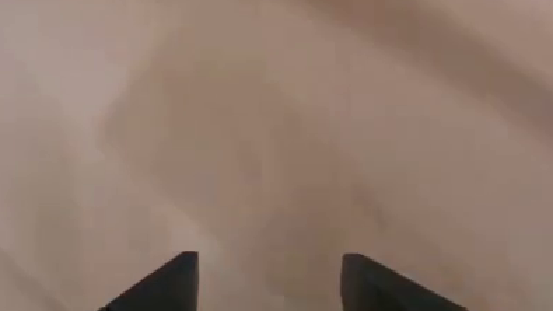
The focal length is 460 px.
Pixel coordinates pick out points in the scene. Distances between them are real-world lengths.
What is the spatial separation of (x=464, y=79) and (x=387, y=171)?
0.034 metres

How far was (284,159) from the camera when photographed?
0.133 metres

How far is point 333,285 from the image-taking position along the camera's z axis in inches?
4.94

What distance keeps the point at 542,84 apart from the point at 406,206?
2.00 inches

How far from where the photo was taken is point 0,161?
13.7 centimetres

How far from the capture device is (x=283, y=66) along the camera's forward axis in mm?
139

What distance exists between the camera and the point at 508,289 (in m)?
0.123

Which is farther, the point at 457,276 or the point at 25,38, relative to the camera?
the point at 25,38

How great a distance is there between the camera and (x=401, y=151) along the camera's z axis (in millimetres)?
132

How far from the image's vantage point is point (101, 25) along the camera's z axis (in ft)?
0.473

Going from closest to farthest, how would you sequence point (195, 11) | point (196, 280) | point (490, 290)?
1. point (196, 280)
2. point (490, 290)
3. point (195, 11)

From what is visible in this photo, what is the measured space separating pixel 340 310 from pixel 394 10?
0.088 metres

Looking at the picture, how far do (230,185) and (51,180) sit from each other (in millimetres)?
56

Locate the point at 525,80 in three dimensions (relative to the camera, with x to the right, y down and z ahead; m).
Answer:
(0.069, -0.021, 0.135)

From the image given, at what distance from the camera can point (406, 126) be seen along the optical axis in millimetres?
134

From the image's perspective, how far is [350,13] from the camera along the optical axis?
141 mm

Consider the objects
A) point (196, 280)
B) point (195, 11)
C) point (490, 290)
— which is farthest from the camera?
point (195, 11)

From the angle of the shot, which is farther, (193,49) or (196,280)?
(193,49)

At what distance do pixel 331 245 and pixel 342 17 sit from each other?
68mm

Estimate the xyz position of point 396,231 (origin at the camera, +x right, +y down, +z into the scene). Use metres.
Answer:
(0.033, 0.021, 0.128)

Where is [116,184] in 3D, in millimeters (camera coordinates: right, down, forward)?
(-49, 9, 134)

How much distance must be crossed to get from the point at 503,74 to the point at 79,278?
0.447ft

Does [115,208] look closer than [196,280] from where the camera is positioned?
No
